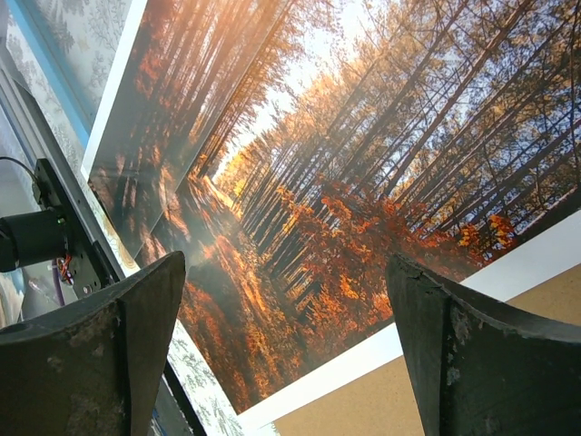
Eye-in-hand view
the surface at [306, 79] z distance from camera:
0.18 m
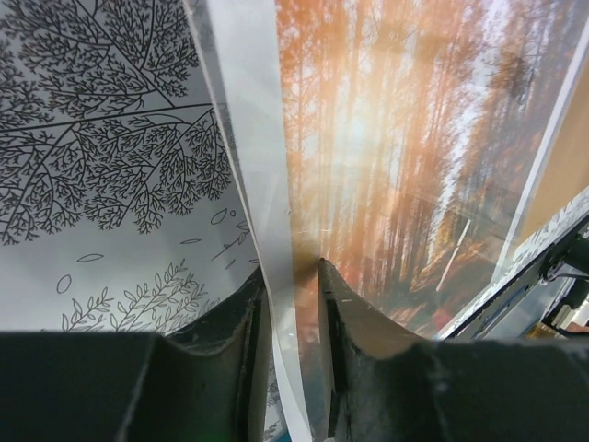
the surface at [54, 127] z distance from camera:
0.10 m
